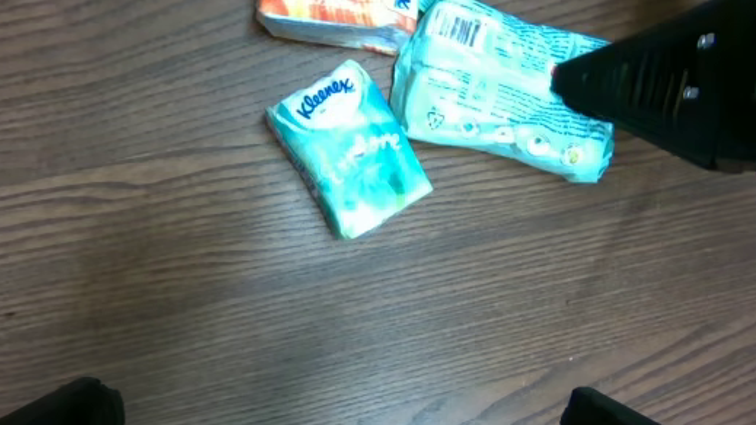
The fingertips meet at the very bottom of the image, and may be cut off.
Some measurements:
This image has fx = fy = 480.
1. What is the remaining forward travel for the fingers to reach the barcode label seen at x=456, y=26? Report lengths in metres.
0.186 m from the fingertips.
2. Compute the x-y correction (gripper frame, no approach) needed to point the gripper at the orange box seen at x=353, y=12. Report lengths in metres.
Move 0.008 m to the right and 0.071 m up.
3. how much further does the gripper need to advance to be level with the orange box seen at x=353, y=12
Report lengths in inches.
6.8 in.
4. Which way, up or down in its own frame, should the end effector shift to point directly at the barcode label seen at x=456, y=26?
Move up.
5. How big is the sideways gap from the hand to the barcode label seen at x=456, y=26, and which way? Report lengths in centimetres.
Should be 5.9 cm to the right.
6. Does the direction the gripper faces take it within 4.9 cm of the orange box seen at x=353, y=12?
no
